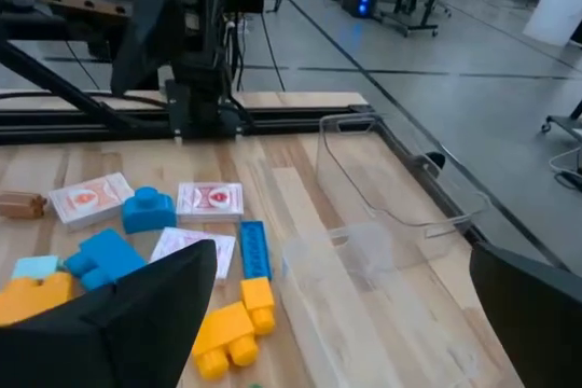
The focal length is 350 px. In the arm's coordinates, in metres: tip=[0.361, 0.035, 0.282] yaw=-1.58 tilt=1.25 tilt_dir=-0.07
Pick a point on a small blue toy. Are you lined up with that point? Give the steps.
Small blue toy: at (148, 215)
Where the gripper would land if lowered straight down: below the picture
Error right in the picture ≈ -0.181 m
Error up in the picture ≈ 0.259 m
Picture right, in the arm's axes = (cos(yaw), sin(yaw)) = (cos(-1.58), sin(-1.58)) = (-0.009, -1.000)
Picture up, in the arm's axes = (-sin(yaw), cos(yaw)) = (1.000, -0.009)
Move = error right * picture right + error up * picture up = -0.181 * (-0.009, -1.000) + 0.259 * (1.000, -0.009) = (0.261, 0.179) m
New position = tip + move = (0.361, 0.035) + (0.261, 0.179) = (0.622, 0.214) m
Length of the move = sqrt(0.261^2 + 0.179^2) = 0.316 m
Lined up (within 0.02 m)? 0.316 >= 0.02, so no
